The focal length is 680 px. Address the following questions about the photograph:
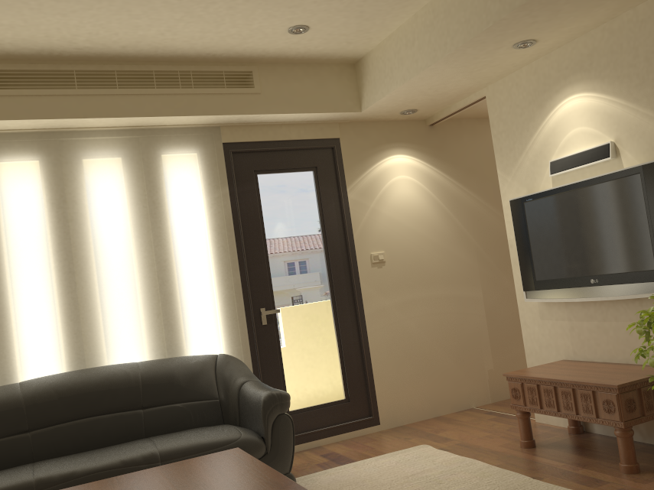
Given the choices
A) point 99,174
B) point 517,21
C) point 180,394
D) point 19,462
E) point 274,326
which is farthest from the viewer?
point 274,326

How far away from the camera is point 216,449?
158 inches

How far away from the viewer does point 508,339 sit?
6165mm

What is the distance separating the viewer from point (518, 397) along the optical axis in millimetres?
4419

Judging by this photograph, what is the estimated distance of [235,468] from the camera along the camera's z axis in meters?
3.10

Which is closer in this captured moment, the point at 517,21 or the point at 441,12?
the point at 517,21

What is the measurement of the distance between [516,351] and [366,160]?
88.2 inches

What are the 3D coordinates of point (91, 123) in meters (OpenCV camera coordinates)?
(-1.64, -0.85, 4.81)

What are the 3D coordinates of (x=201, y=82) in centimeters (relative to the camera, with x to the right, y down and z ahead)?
(-92, -119, 500)

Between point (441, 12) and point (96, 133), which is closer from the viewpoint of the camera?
point (441, 12)

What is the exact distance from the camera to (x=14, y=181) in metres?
4.72

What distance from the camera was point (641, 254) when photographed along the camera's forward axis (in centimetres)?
389

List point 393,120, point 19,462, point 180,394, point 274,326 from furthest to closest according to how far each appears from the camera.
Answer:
point 393,120 → point 274,326 → point 180,394 → point 19,462

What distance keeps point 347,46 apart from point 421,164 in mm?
1385

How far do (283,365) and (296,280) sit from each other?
2.22 feet

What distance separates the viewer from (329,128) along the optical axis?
18.6 feet

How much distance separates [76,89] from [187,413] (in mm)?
2309

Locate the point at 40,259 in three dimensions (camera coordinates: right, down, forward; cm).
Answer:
(-196, 10, 472)

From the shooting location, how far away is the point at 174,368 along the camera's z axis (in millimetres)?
4637

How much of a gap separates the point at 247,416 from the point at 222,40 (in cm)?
253

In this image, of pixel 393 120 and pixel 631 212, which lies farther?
pixel 393 120

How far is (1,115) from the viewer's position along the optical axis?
4474mm

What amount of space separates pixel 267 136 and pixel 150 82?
102 centimetres
